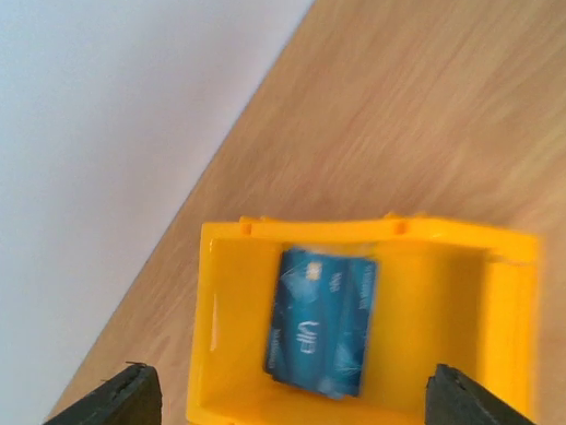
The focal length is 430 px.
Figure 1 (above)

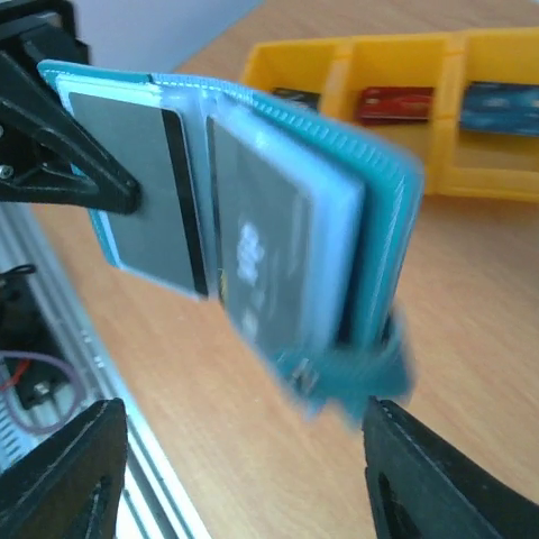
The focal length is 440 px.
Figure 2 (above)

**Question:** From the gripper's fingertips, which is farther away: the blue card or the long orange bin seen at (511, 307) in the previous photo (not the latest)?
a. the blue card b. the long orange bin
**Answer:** a

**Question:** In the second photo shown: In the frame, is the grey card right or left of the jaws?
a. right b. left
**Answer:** b

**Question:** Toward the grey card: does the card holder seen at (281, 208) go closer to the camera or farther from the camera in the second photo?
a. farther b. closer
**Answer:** a

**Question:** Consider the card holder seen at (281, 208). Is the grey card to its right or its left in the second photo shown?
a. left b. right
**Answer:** a

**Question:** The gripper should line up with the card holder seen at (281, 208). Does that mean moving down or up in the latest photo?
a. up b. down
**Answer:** a

